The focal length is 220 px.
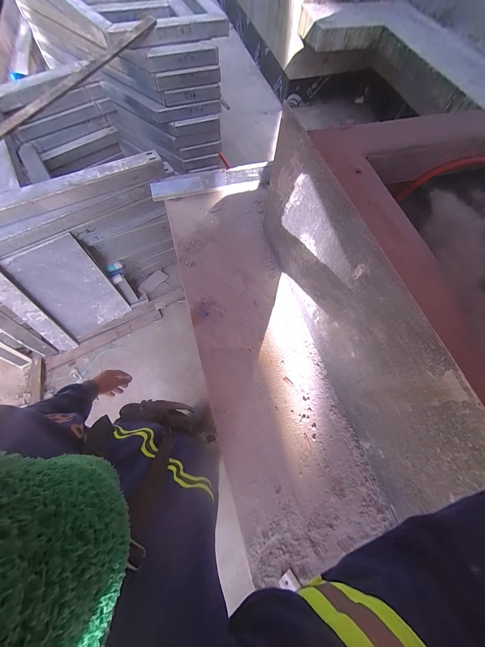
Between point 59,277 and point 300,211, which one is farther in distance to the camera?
point 59,277

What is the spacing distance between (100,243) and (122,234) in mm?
139

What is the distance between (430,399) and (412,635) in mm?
333

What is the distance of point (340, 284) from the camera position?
22.11 inches

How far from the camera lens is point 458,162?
0.732m

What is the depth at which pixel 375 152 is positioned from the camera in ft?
2.071

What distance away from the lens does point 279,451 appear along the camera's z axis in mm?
662

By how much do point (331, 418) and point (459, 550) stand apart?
1.662ft

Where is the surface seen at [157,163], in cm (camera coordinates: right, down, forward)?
(-44.6, -83.6, 116.9)

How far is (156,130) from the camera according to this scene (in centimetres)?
177.1

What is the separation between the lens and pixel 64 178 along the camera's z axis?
3.443 feet

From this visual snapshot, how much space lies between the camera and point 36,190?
1036 millimetres

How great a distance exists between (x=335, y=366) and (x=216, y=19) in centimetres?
226.5

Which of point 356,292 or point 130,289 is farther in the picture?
point 130,289

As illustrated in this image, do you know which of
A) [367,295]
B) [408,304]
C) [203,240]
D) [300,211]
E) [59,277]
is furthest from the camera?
[59,277]

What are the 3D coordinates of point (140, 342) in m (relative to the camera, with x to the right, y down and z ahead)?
(-0.710, 0.130, 1.556)

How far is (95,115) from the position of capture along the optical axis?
166.4 cm

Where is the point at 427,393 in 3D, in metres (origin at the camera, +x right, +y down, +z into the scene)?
(0.331, 0.125, 0.398)

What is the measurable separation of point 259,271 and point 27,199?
3.686 feet

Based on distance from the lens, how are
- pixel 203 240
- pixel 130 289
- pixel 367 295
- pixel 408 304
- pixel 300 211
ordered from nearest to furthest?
pixel 408 304 < pixel 367 295 < pixel 300 211 < pixel 203 240 < pixel 130 289

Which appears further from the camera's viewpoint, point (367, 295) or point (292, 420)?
point (292, 420)

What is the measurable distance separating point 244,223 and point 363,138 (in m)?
0.500

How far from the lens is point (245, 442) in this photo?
67.2 cm
